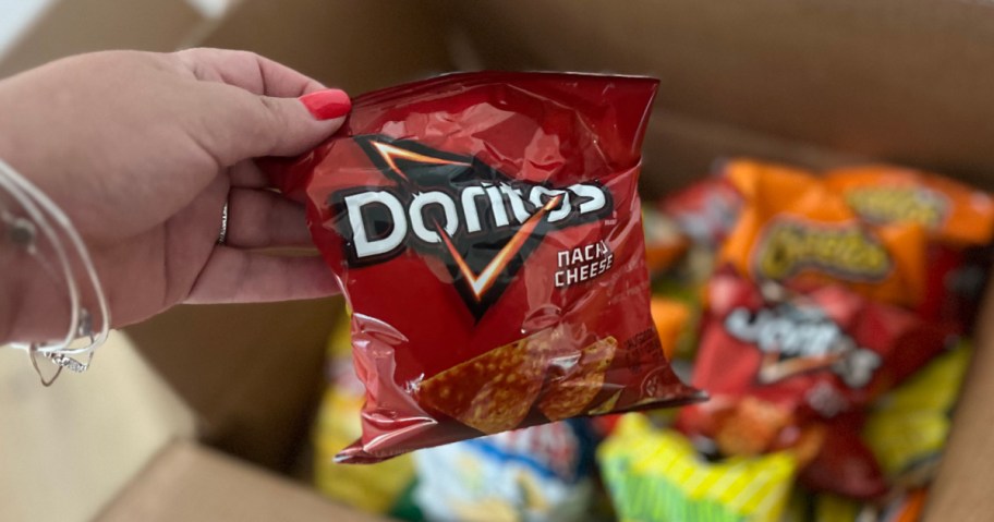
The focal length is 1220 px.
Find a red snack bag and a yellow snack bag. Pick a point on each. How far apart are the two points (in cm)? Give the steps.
Red snack bag: at (489, 255), depth: about 50.2 cm
Yellow snack bag: at (343, 432), depth: about 73.9 cm
Difference across the image: about 13.9 cm
Depth difference = 73.9 - 50.2 = 23.7 cm
Distance = sqrt(difference across the image^2 + depth difference^2) = sqrt(13.9^2 + 23.7^2) = 27.5 cm
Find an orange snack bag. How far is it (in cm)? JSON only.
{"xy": [819, 237], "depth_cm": 72.7}
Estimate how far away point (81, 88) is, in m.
0.480
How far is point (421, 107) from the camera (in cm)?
52.3
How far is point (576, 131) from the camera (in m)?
0.530
